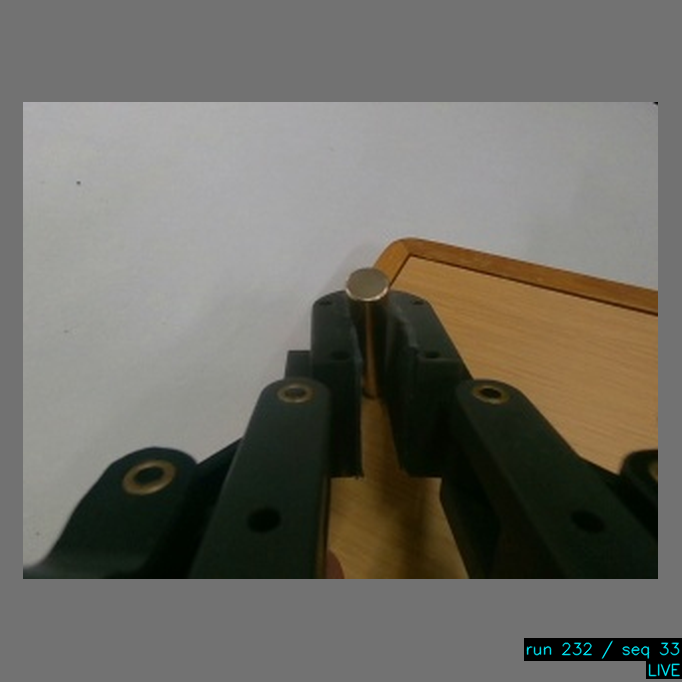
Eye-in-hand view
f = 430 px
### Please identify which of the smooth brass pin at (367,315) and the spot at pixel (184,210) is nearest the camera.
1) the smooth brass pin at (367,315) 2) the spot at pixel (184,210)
1

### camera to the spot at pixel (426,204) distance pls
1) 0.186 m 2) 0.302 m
1

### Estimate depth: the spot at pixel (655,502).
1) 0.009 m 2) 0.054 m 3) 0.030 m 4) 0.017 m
2

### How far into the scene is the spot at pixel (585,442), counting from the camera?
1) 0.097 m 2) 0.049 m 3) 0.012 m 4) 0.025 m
1

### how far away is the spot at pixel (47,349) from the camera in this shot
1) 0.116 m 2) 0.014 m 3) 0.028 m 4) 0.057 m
1

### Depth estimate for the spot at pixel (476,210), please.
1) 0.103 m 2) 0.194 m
2

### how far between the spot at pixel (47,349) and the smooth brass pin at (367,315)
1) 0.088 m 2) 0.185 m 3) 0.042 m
1

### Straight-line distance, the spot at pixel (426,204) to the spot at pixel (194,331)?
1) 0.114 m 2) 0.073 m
1

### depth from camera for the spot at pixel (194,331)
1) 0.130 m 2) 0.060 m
1

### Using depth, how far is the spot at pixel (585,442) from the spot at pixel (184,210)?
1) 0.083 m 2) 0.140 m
2

